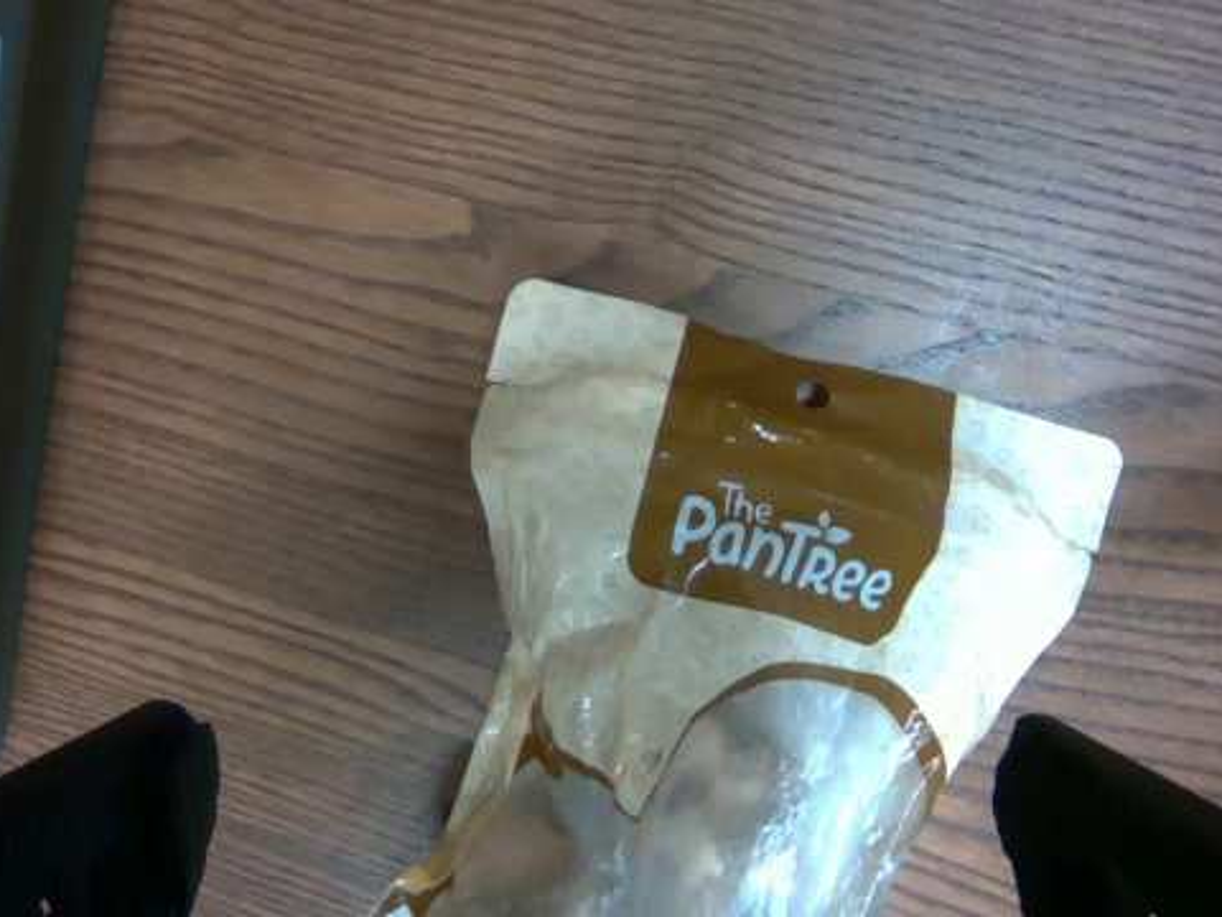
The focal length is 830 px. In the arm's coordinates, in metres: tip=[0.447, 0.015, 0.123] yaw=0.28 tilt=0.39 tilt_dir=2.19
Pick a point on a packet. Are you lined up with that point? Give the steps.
Packet: pixel (800, 531)
Where the gripper would land: (644, 579)
Offset right in the image ≈ 0.034 m
Offset up in the image ≈ 0.011 m
Image right, in the arm's axes = (cos(yaw), sin(yaw)) = (cos(0.28), sin(0.28)) = (0.961, 0.276)
Image up, in the arm's axes = (-sin(yaw), cos(yaw)) = (-0.276, 0.961)
Move = offset right × image right + offset up × image up = 0.034 × (0.961, 0.276) + 0.011 × (-0.276, 0.961) = (0.030, 0.020) m
Goal = tip + move = (0.447, 0.015) + (0.030, 0.020) = (0.477, 0.035) m
Length of the move = √(0.030² + 0.020²) = 0.036 m
Lined up (within 0.02 m)? 0.036 ≥ 0.02, so no
